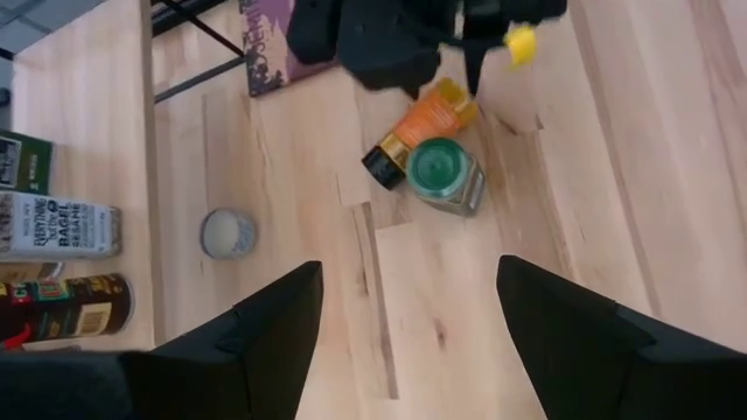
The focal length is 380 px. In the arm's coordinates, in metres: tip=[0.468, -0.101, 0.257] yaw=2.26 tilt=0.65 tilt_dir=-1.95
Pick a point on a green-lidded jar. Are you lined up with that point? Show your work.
Green-lidded jar: at (445, 173)
Spot straight below the gripper: (484, 289)
Gap right in the image ≈ -0.014 m
Gap up in the image ≈ 0.082 m
Image right, in the arm's axes = (cos(yaw), sin(yaw)) = (cos(2.26), sin(2.26)) = (-0.636, 0.772)
Image up, in the arm's axes = (-sin(yaw), cos(yaw)) = (-0.772, -0.636)
Move = gap right · image right + gap up · image up = -0.014 · (-0.636, 0.772) + 0.082 · (-0.772, -0.636) = (-0.054, -0.063) m
New position = tip + move = (0.468, -0.101) + (-0.054, -0.063) = (0.414, -0.164) m
Distance to move = √((-0.054)² + (-0.063)²) = 0.083 m
Lined up (within 0.02 m)? 0.083 ≥ 0.02, so no
